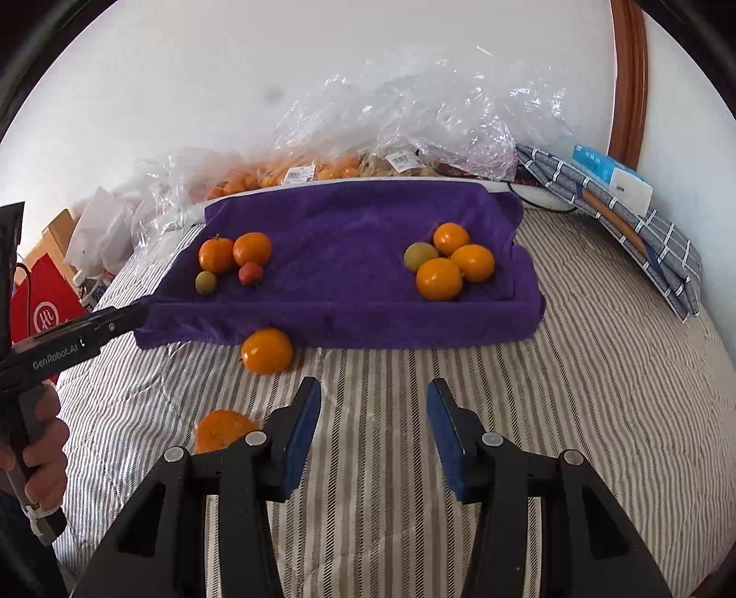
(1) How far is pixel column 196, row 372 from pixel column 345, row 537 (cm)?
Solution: Straight line: 16.7 centimeters.
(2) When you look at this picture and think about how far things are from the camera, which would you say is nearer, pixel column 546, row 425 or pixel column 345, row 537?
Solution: Pixel column 345, row 537, I think.
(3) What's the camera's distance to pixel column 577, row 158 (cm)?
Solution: About 33.8 centimeters.
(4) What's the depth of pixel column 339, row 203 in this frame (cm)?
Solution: Depth: 31.9 centimeters.
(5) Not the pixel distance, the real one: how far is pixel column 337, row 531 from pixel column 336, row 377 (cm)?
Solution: About 10.1 centimeters apart.
